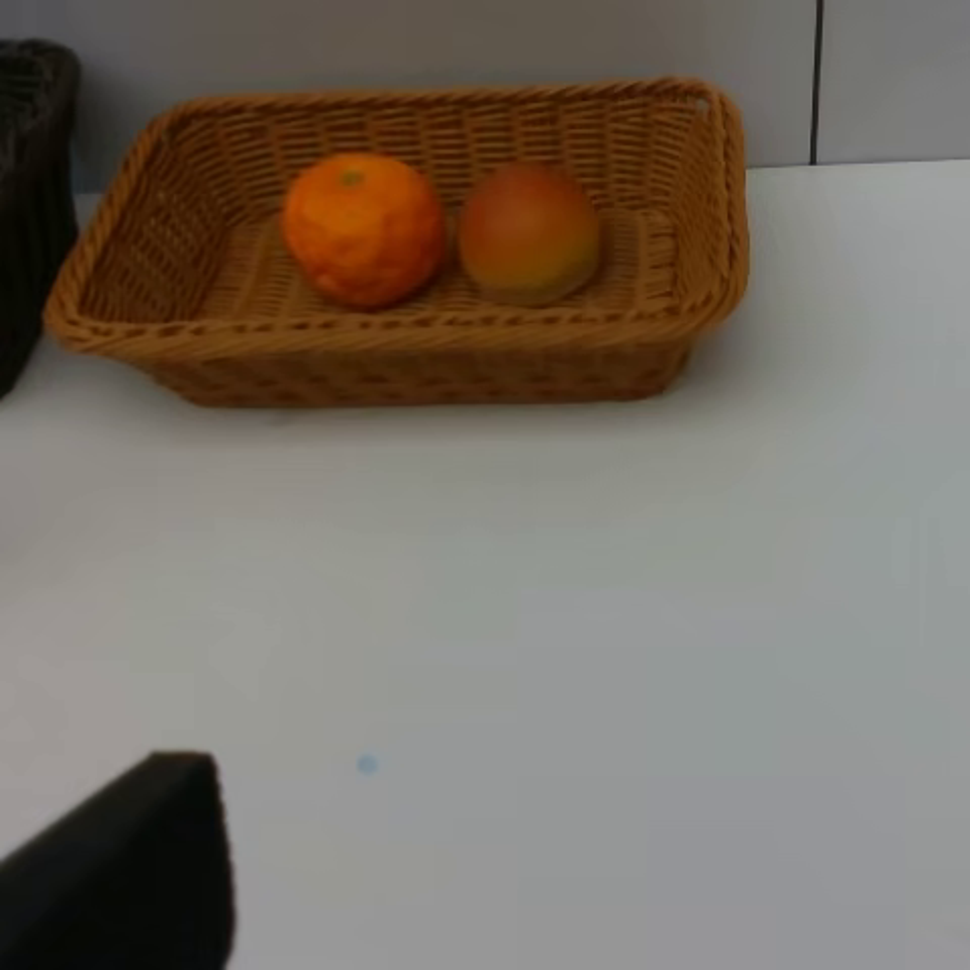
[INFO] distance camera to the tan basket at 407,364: 53.1cm.
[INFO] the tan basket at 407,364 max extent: 30.1cm.
